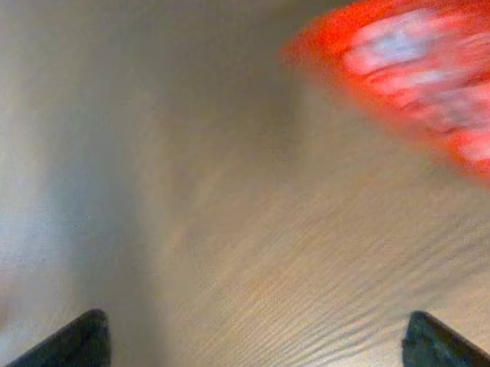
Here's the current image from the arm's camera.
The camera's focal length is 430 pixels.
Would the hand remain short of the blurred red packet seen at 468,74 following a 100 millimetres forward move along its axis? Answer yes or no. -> No.
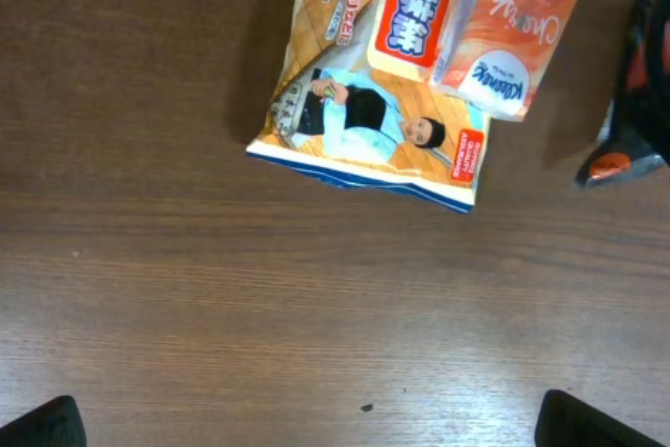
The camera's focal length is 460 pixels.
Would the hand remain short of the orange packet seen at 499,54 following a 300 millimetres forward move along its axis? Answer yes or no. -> No.
